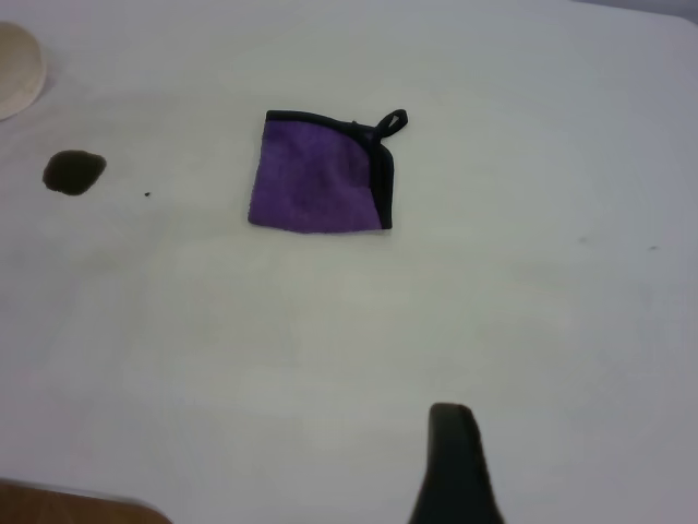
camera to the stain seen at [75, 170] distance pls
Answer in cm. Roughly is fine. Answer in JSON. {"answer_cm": 58}
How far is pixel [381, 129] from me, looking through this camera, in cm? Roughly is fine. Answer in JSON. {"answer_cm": 62}
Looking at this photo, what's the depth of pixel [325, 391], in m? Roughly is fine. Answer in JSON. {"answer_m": 0.49}
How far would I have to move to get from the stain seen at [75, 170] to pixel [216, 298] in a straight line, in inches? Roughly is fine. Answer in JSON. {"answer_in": 7}
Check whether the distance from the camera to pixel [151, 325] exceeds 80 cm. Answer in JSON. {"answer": false}
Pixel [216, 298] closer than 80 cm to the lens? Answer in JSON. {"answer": true}
